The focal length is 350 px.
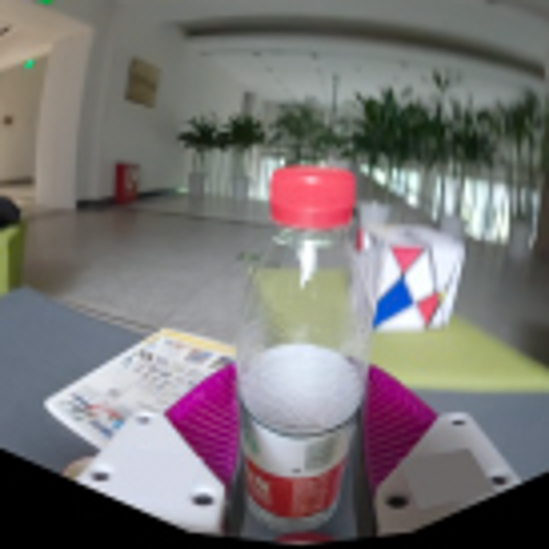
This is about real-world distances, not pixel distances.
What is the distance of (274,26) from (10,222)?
17.057 ft

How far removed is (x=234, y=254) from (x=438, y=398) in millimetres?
2441

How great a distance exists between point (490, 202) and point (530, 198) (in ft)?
2.217

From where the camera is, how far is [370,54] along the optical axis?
16.218 feet

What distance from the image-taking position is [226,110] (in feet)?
23.576

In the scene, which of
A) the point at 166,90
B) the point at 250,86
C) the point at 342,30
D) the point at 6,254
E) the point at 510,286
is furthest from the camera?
the point at 250,86

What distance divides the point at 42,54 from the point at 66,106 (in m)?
1.896

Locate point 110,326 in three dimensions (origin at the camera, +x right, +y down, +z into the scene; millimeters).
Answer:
(-357, 122, 699)

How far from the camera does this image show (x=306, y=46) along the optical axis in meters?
4.989

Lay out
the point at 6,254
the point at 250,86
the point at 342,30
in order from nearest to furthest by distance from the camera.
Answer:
the point at 6,254 → the point at 342,30 → the point at 250,86

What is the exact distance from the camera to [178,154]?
238.65 inches

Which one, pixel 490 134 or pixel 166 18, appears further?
pixel 166 18

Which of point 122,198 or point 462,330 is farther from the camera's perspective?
point 122,198

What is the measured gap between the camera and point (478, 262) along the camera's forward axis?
3200mm

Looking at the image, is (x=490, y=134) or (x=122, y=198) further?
(x=122, y=198)

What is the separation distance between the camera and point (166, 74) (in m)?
4.976

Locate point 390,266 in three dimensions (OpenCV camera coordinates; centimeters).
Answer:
(24.7, -1.4, 72.3)

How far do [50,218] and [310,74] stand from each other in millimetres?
5700

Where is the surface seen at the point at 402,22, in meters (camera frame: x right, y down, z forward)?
(1.726, -3.417, 3.643)

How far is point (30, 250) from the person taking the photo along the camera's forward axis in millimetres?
2322

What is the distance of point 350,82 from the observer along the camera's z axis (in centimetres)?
612.7

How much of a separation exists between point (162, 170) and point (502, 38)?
5911mm

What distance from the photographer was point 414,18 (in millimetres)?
3443
